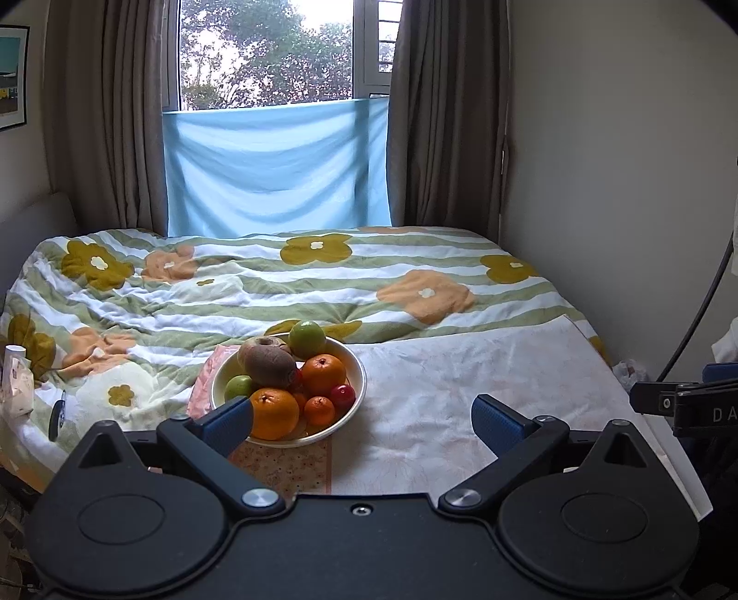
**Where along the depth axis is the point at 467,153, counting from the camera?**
Looks like 56.0 inches.

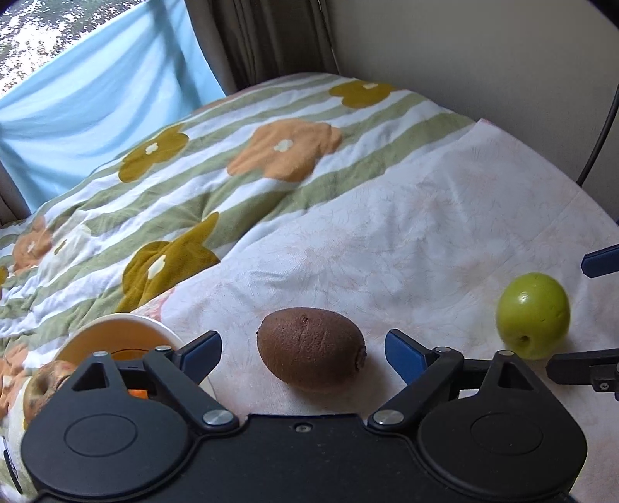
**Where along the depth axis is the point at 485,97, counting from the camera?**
Looks like 24.6 inches.

